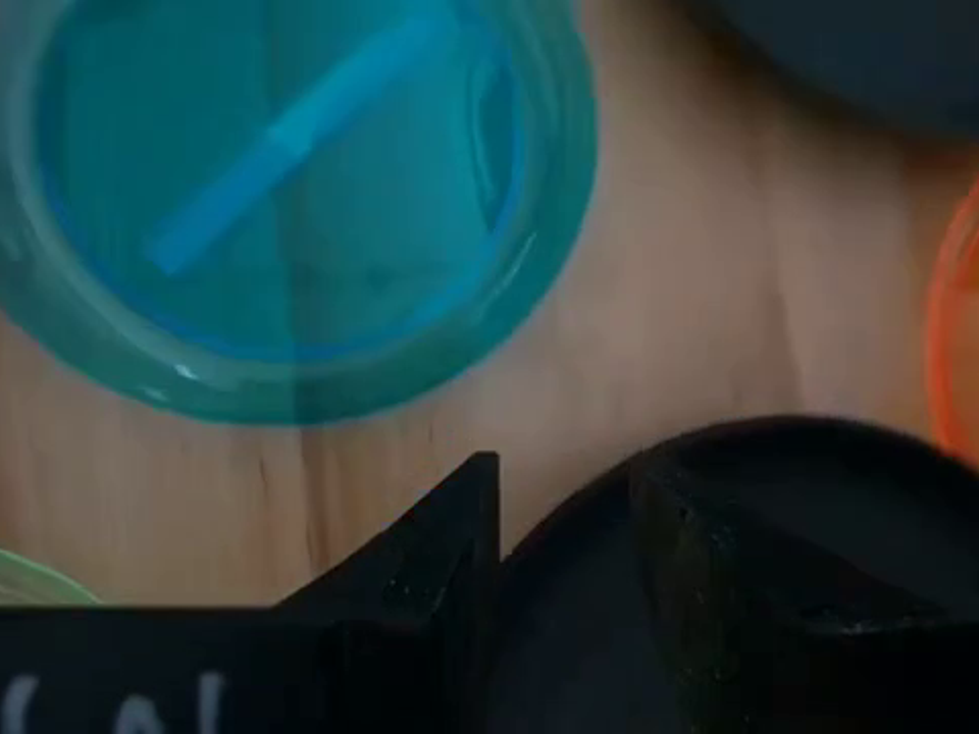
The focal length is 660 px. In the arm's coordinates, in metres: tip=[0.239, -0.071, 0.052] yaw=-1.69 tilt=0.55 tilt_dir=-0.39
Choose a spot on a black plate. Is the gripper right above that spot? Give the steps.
Black plate: pixel (957, 68)
Spot straight below the gripper: (517, 490)
Gap right in the picture ≈ 0.145 m
Gap up in the picture ≈ 0.134 m
Picture right, in the arm's axes = (cos(yaw), sin(yaw)) = (cos(-1.69), sin(-1.69)) = (-0.119, -0.993)
Picture up, in the arm's axes = (-sin(yaw), cos(yaw)) = (0.993, -0.119)
Move = gap right * picture right + gap up * picture up = 0.145 * (-0.119, -0.993) + 0.134 * (0.993, -0.119) = (0.116, -0.160) m
New position = tip + move = (0.239, -0.071) + (0.116, -0.160) = (0.355, -0.231) m
Distance to move = sqrt(0.116^2 + (-0.160)^2) = 0.198 m
Lined up (within 0.02 m)? 0.198 >= 0.02, so no
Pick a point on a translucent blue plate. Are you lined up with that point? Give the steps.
Translucent blue plate: pixel (260, 184)
Spot straight below the gripper: (517, 490)
Gap right in the picture ≈ -0.068 m
Gap up in the picture ≈ 0.077 m
Picture right, in the arm's axes = (cos(yaw), sin(yaw)) = (cos(-1.69), sin(-1.69)) = (-0.119, -0.993)
Picture up, in the arm's axes = (-sin(yaw), cos(yaw)) = (0.993, -0.119)
Move = gap right * picture right + gap up * picture up = -0.068 * (-0.119, -0.993) + 0.077 * (0.993, -0.119) = (0.085, 0.058) m
New position = tip + move = (0.239, -0.071) + (0.085, 0.058) = (0.324, -0.013) m
Distance to move = sqrt(0.085^2 + 0.058^2) = 0.103 m
Lined up (within 0.02 m)? 0.103 >= 0.02, so no
